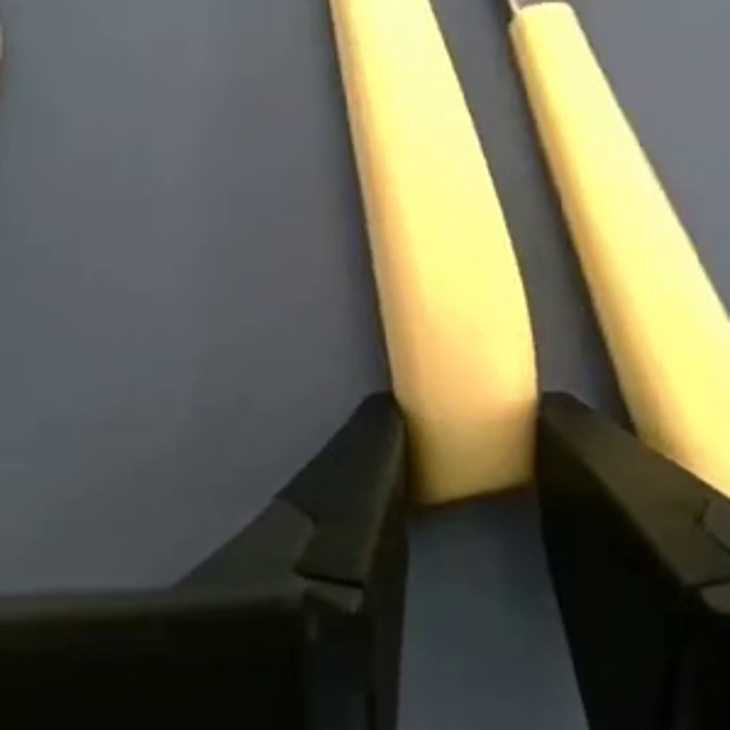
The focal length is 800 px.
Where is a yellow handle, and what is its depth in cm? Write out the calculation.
Location: (704, 413)
Endpoints: (596, 314), (700, 265)
Span in pixels = √((700 - 596)² + (314 - 265)²) = 115 px
Real span ≈ 1.6 cm
Depth = focal length · real span / span in pixels = 800 · 1.6 / 115 = 11.1 cm
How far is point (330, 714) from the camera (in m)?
0.05
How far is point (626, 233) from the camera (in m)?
0.11
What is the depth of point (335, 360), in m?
0.11
